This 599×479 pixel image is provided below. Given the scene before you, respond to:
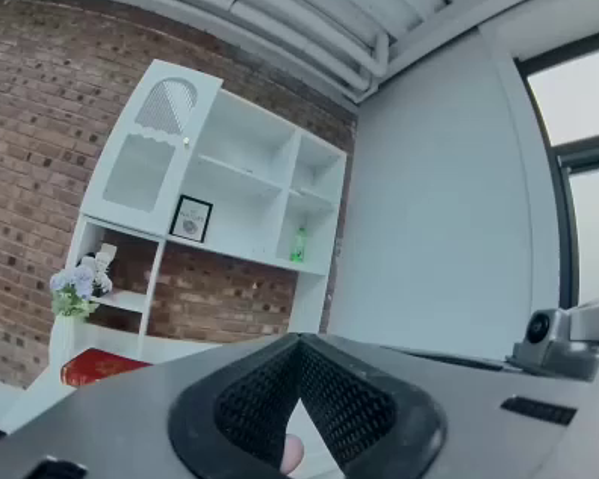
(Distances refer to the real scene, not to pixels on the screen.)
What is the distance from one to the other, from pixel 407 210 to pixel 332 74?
1040 mm

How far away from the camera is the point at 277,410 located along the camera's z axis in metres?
0.09

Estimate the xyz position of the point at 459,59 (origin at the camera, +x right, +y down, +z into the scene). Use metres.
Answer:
(0.978, -1.072, 0.984)

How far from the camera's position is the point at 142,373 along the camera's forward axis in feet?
0.21

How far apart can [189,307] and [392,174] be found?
1.31m

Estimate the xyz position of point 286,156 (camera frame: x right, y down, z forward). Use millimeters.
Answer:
(-59, -386, 1014)

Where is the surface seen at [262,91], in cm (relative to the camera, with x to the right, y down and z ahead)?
(-22.5, -90.9, 123.0)

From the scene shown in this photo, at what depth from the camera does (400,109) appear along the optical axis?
1.31 meters

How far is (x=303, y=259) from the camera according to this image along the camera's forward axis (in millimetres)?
1179

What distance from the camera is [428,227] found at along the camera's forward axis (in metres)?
1.04

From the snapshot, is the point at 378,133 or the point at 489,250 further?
the point at 378,133

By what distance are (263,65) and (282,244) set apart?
3.838ft

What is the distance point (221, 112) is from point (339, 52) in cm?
97.0

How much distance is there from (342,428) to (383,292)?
119.4 centimetres

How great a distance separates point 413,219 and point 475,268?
395mm

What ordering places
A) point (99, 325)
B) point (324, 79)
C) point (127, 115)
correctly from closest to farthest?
point (127, 115) < point (99, 325) < point (324, 79)

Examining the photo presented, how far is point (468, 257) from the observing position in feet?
2.85

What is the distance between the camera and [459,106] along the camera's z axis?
0.98m

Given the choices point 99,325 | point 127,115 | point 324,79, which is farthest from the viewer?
point 324,79

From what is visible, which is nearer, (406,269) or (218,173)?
(218,173)

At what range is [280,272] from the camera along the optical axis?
1.24 meters

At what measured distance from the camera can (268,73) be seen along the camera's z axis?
1.26 metres

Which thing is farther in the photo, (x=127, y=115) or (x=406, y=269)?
(x=406, y=269)
